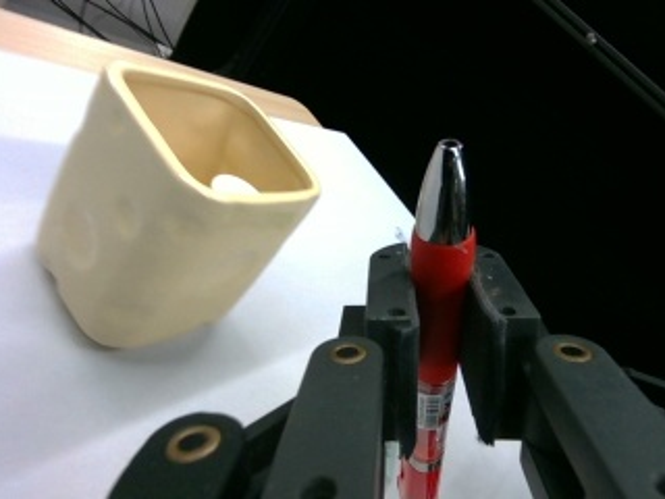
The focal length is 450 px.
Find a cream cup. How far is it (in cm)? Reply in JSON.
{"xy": [167, 208], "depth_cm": 16.9}
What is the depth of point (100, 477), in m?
0.182
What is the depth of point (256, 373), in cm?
26.7
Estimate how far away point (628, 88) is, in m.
1.009
